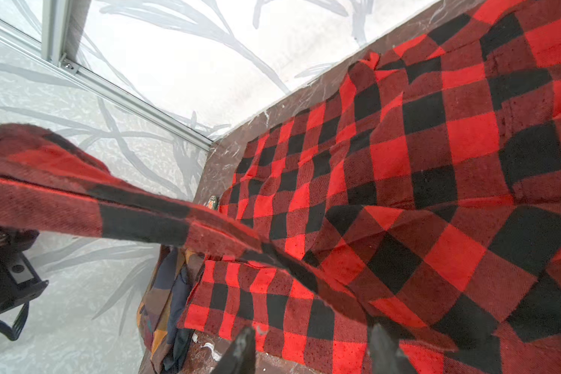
Q: The plaid shirt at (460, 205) closer than 350 mm to the fingertips?
[1] No
[2] Yes
A: [2] Yes
